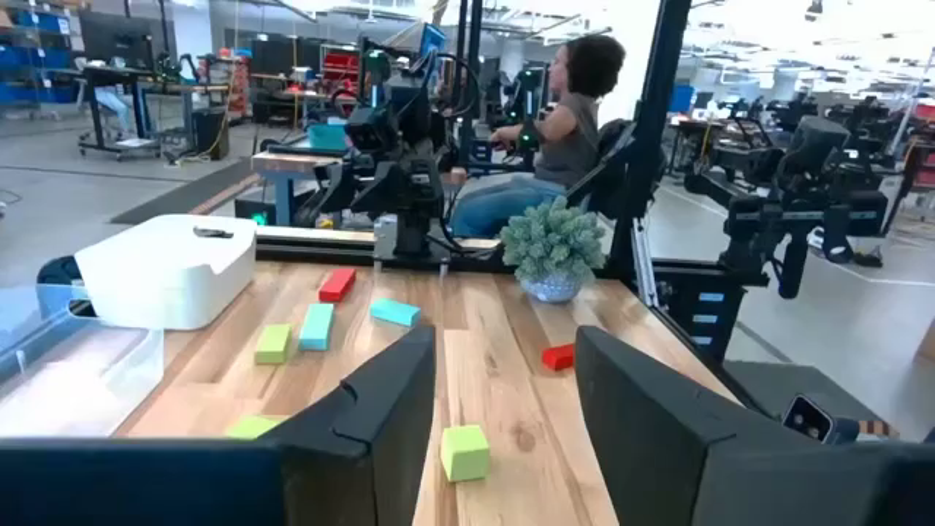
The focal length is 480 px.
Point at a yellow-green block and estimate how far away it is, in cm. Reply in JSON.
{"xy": [465, 447], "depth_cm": 35.9}
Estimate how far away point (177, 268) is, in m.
0.497
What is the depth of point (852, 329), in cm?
284.4
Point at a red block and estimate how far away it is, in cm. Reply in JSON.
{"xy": [336, 287], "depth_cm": 64.5}
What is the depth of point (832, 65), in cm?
407.2
